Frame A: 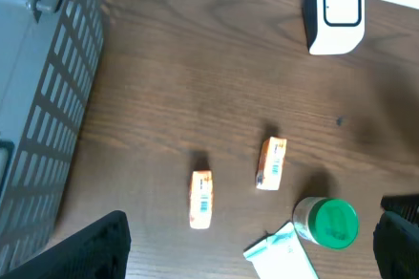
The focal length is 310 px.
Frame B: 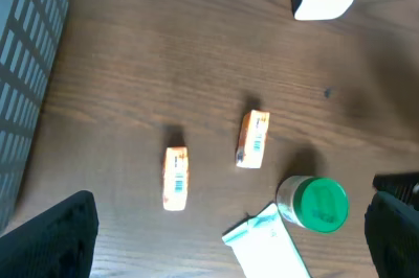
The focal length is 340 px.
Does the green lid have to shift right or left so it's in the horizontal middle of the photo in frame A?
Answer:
left
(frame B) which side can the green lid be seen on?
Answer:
right
